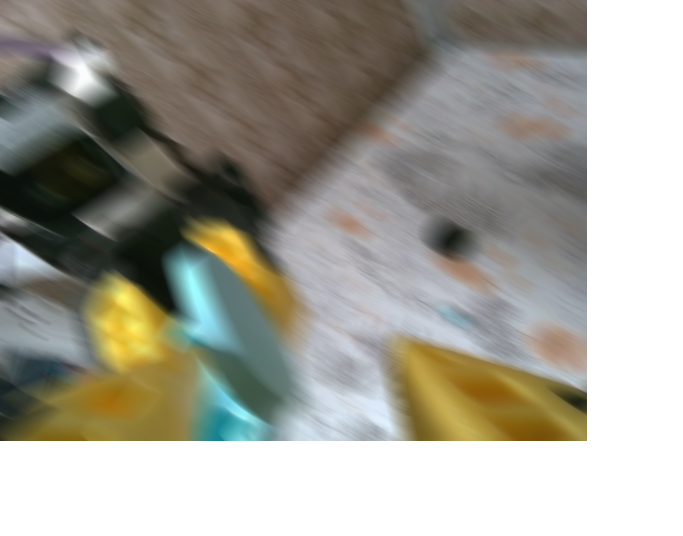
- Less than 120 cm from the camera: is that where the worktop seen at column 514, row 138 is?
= yes
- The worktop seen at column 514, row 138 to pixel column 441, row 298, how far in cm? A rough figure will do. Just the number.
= 27
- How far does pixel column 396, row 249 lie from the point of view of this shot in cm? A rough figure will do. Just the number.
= 54
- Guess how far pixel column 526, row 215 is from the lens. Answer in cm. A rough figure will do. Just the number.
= 45
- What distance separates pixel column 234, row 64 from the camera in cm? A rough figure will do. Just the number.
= 67
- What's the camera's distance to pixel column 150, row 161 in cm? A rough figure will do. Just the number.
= 17
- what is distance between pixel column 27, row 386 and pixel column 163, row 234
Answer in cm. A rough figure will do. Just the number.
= 103
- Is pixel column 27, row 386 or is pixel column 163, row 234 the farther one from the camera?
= pixel column 27, row 386
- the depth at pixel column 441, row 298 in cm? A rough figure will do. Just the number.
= 45
